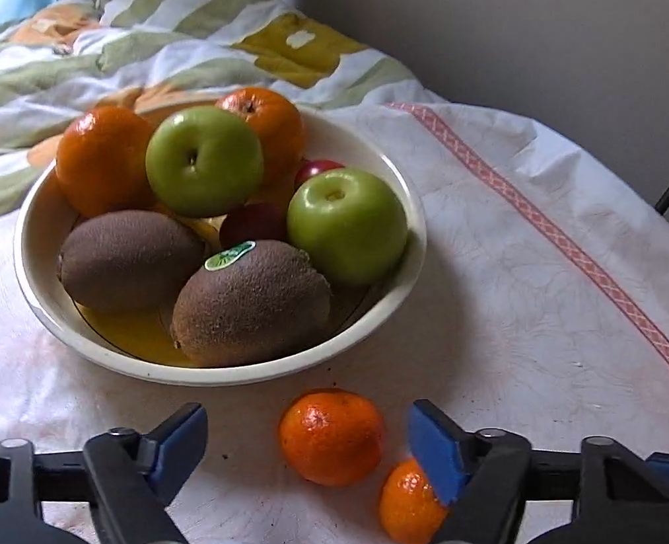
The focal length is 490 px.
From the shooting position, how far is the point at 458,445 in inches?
4.09

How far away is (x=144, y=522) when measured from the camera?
0.216ft

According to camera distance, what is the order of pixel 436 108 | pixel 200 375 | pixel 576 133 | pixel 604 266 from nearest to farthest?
pixel 200 375 → pixel 604 266 → pixel 436 108 → pixel 576 133

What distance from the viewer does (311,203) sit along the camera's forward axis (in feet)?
0.681

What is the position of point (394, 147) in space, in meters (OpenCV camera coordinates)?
(0.043, -0.088, 0.340)

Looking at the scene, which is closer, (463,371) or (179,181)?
(179,181)

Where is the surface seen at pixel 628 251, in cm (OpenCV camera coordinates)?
(19.4, -1.6, 28.3)

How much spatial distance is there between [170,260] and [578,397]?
0.673ft

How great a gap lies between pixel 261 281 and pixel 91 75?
2.171ft

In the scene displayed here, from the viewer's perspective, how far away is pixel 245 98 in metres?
0.257

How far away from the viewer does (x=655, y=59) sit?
59.1 cm

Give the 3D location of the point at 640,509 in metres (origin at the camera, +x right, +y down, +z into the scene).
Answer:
(0.052, 0.038, 0.064)

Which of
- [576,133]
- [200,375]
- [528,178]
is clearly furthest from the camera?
[576,133]

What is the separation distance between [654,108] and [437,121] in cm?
52.6

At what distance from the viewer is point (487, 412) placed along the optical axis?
0.211 meters

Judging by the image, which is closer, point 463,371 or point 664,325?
point 463,371

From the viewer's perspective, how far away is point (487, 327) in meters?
0.243

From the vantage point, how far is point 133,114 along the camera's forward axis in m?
0.232

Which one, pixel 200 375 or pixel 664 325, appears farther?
pixel 664 325

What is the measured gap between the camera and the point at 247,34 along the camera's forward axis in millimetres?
855

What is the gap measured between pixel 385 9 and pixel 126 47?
1.950ft

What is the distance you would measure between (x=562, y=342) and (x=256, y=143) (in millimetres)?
186

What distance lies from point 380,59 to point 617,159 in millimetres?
430
